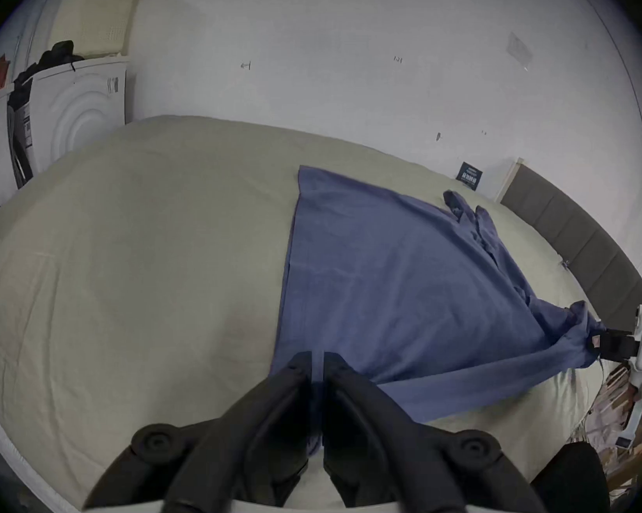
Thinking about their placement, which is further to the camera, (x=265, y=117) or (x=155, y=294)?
(x=265, y=117)

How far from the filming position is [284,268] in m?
0.224

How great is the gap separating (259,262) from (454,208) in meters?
0.505

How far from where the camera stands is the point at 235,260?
21.2 centimetres

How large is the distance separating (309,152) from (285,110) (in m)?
0.474

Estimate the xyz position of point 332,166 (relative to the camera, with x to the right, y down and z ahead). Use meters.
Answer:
(0.030, -0.224, 0.521)

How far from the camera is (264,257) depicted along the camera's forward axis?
0.227 metres

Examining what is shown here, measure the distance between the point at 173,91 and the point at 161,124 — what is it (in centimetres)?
29.8

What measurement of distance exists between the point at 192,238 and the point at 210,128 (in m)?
0.649

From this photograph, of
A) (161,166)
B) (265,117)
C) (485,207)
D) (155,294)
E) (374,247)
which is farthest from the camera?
(265,117)

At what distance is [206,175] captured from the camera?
33.5 cm

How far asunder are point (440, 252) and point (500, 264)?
18.7 cm

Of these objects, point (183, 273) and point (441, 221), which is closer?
point (183, 273)

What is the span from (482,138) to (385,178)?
917 mm

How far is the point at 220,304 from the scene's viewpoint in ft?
0.570

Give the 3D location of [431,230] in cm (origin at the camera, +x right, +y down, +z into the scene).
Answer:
(20.8, -5.1, 38.4)

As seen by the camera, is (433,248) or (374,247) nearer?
(374,247)

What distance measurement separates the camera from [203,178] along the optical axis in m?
0.326

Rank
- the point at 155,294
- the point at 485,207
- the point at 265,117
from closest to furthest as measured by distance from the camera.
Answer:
1. the point at 155,294
2. the point at 485,207
3. the point at 265,117

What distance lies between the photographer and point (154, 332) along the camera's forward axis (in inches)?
5.40

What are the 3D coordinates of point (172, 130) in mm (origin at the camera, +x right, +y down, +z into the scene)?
(-501, -434, 559)

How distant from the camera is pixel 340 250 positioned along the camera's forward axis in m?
0.269

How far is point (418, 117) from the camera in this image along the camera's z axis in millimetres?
876
